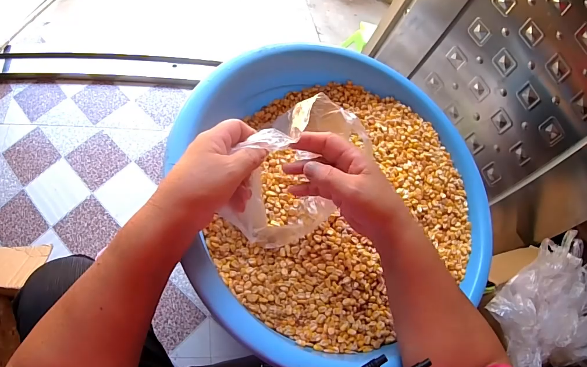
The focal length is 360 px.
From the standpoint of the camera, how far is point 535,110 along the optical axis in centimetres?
62.7

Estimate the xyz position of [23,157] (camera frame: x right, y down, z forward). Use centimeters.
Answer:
(-70.8, -6.3, 74.5)

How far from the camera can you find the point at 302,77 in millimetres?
521

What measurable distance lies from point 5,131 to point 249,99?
774mm

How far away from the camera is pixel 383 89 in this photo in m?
0.55

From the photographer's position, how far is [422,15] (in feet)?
2.53

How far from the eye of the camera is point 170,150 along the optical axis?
1.195ft

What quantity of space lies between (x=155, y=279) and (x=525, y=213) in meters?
0.86

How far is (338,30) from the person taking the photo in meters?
1.71

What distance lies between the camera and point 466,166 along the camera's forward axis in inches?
20.49

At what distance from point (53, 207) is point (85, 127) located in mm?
250

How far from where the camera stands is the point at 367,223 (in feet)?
1.16

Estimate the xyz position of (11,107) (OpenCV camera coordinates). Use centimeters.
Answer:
(-80.8, -21.8, 77.9)

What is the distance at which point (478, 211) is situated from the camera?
49.2cm

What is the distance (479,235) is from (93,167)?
86.3 cm

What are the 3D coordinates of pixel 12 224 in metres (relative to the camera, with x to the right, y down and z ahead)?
(-0.671, 0.108, 0.665)
